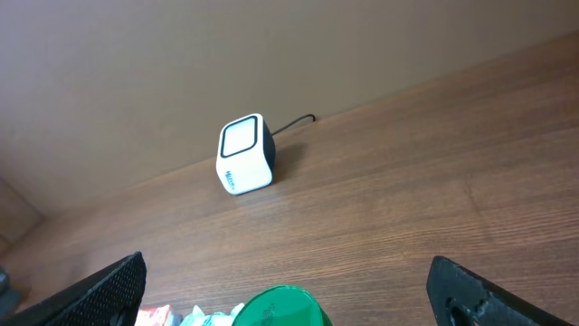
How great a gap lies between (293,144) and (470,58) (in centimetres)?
34.8

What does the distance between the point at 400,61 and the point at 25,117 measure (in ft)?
2.867

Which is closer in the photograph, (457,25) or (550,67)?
(550,67)

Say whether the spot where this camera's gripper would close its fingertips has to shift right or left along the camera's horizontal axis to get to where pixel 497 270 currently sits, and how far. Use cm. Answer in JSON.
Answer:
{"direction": "right", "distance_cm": 16.7}

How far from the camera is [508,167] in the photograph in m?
0.307

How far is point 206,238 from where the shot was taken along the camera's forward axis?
0.437 m

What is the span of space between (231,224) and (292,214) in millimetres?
104

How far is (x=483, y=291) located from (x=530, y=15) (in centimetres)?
58.5

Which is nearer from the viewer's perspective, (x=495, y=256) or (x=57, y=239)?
(x=495, y=256)

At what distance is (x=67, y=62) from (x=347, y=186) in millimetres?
644

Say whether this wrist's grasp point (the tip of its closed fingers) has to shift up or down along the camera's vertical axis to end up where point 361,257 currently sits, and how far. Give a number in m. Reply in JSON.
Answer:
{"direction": "down", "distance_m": 0.061}

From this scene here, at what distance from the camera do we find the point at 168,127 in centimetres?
67.6

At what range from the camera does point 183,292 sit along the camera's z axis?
1.189ft

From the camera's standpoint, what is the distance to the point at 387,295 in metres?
0.251

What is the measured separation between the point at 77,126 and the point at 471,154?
82.2cm

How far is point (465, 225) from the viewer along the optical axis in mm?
273

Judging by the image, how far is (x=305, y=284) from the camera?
0.971 feet

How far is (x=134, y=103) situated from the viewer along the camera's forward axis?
654 millimetres

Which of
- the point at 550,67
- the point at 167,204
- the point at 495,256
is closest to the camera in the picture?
the point at 495,256

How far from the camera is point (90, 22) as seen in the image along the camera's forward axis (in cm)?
56.7

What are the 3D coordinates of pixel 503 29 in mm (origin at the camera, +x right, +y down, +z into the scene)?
(358, -219, 479)

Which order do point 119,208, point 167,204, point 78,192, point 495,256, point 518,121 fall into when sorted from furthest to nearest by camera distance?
1. point 78,192
2. point 119,208
3. point 167,204
4. point 518,121
5. point 495,256

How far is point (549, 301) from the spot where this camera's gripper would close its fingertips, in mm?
217

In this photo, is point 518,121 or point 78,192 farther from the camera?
point 78,192

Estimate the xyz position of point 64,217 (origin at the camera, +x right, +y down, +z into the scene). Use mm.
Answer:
(-622, 156, 814)

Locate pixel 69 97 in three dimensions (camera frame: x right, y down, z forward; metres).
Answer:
(-0.501, -0.149, 0.669)

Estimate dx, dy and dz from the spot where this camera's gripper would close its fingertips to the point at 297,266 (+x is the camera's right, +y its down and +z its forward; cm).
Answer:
(1.2, 7.9, 22.4)
